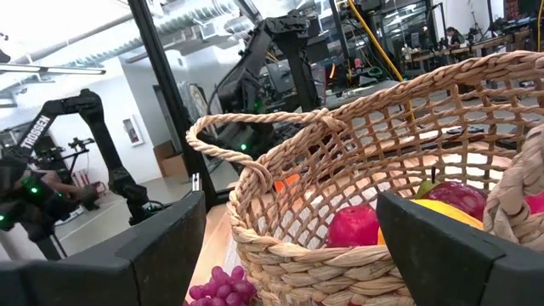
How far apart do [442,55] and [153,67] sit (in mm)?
5425

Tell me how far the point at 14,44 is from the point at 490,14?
305.54 inches

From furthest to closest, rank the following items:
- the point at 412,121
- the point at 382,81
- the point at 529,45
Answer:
the point at 529,45
the point at 382,81
the point at 412,121

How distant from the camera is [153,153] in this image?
529.3 centimetres

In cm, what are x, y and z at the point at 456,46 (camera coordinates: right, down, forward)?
(321.3, -188.9, 479.4)

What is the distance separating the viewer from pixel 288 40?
67.3cm

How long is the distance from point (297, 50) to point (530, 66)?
20.53 inches

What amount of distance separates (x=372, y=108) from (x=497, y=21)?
6.168m

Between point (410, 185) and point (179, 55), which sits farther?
point (179, 55)

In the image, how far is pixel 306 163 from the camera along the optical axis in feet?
1.098

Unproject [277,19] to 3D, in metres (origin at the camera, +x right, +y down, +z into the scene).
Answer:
(0.014, -0.308, 0.633)

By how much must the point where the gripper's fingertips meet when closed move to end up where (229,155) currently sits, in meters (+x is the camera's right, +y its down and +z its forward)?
(-0.051, -0.018, 0.162)

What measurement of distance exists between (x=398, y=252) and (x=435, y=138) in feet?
0.902

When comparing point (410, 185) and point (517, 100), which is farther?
point (410, 185)

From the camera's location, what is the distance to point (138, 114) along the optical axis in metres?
5.190

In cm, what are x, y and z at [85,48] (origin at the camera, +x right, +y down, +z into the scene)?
(-318.5, -183.3, 472.7)

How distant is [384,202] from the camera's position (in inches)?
4.07

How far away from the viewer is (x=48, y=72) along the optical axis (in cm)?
477.6

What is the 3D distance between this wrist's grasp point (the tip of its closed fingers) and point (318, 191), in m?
0.247

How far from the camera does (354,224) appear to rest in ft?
1.032

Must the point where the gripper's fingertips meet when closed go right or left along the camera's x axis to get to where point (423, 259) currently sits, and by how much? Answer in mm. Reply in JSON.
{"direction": "right", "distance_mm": 34}

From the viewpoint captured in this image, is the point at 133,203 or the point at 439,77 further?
the point at 133,203

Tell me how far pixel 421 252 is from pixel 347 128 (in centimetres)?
26.1

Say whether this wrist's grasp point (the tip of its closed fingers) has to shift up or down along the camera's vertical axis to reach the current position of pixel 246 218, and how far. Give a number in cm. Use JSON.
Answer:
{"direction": "down", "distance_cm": 3.7}

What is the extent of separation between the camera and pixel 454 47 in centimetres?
478.8

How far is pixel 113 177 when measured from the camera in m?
0.825

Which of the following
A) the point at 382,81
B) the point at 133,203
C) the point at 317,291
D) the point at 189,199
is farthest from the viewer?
the point at 382,81
